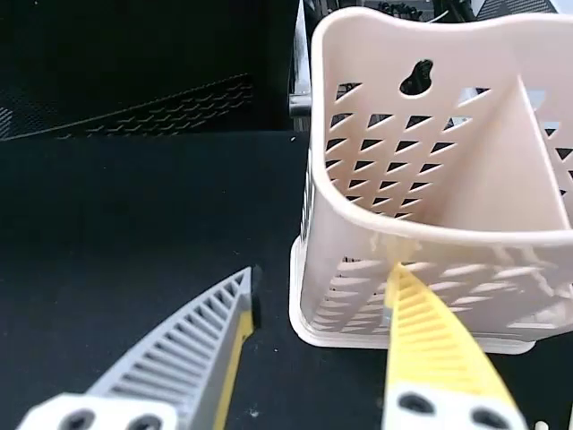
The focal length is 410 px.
Looking at this photo, what's the depth of the spot at (82,343)?
That's 224 mm.
Report the depth value at the spot at (153,388).
Its depth is about 81 mm.
Please determine how far apart the spot at (235,140) and the spot at (162,149) are.
Around 51 mm.
Where along the depth axis is the spot at (343,364), counting from the camera?
It's roughly 223 mm from the lens.
Tell me the distance between the spot at (77,392) and the spot at (155,305).
My estimate is 58 mm.
is the camera less than 90 mm away from the spot at (77,392)
True or false?
false
